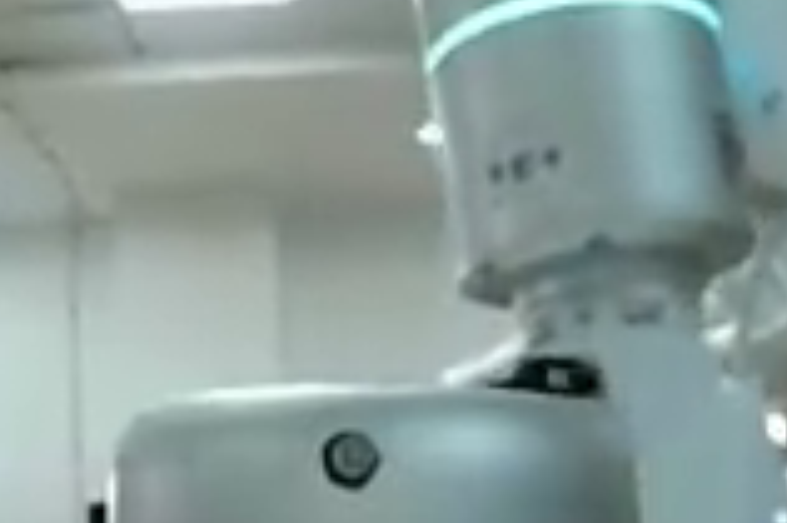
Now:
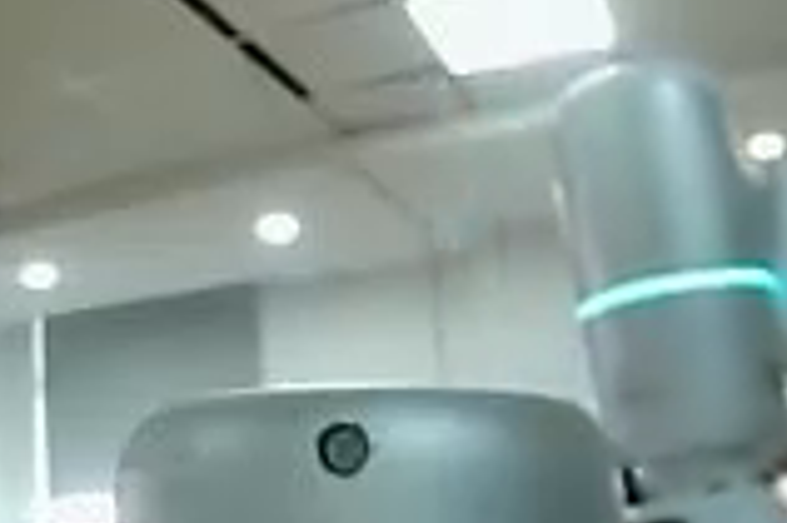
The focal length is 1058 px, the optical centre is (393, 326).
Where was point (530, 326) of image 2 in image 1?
[163, 299]
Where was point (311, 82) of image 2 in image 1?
out of view
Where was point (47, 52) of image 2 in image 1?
out of view
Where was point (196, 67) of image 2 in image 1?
out of view
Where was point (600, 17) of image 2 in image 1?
out of view
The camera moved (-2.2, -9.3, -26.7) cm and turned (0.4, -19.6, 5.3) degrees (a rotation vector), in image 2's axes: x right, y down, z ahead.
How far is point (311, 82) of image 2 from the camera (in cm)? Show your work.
Same point in image 1: out of view, so can't triangulate
Estimated depth ~ 383.3 cm
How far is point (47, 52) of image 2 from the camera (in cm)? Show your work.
Same point in image 1: out of view, so can't triangulate
Estimated depth ~ 336.1 cm
